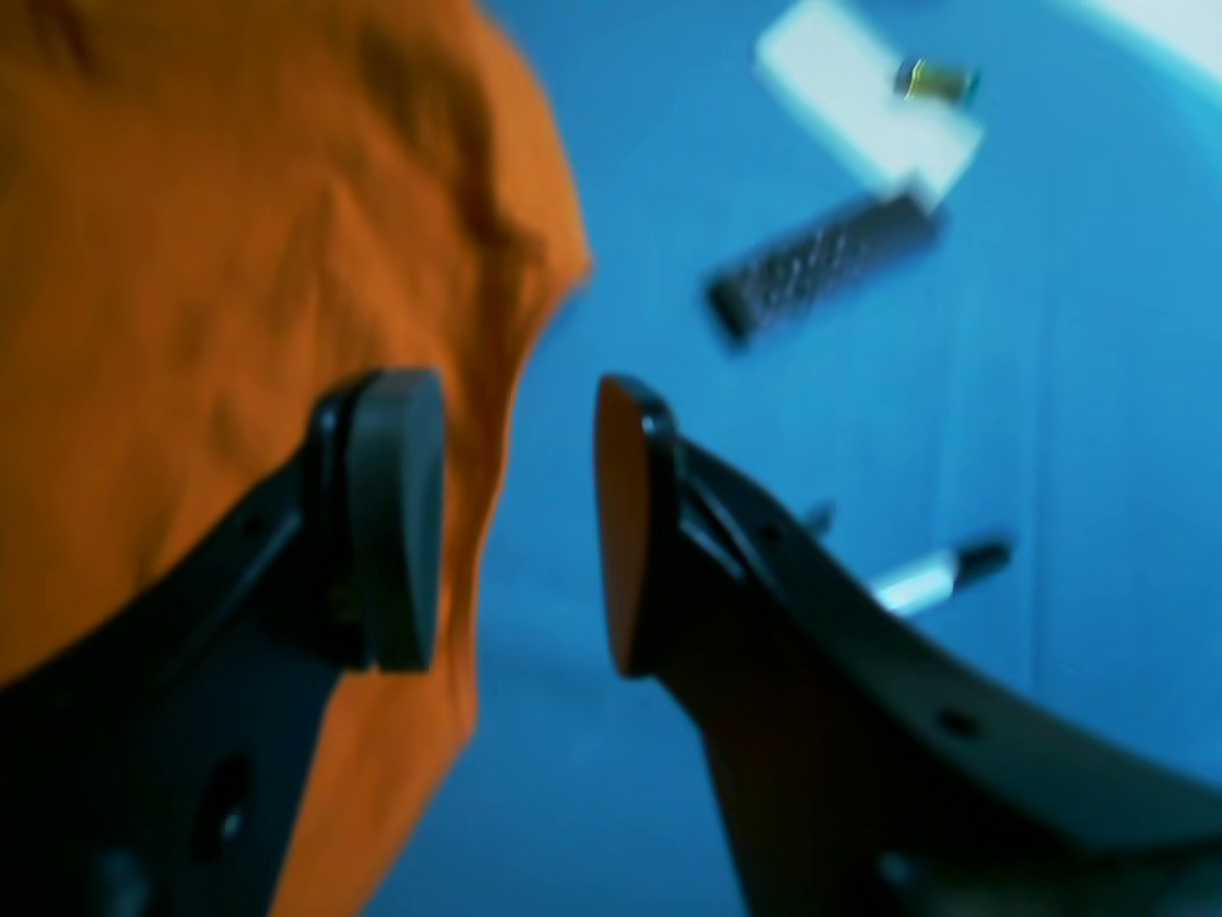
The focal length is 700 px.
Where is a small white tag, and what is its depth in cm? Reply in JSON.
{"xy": [903, 142], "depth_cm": 42.1}
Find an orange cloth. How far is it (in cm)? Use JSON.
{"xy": [83, 218], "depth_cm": 28.7}
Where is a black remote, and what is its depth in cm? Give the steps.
Pixel: (768, 291)
Opposite edges: (809, 231), (840, 289)
Apparent size = √((840 − 809)² + (289 − 231)²) = 66 px
Actual size ≈ 3.5 cm
Depth = focal length × actual size / apparent size = 700 × 3.5 / 66 = 37.1 cm
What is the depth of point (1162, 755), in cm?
36.0
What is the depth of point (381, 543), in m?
0.086
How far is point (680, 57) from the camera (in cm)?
39.4
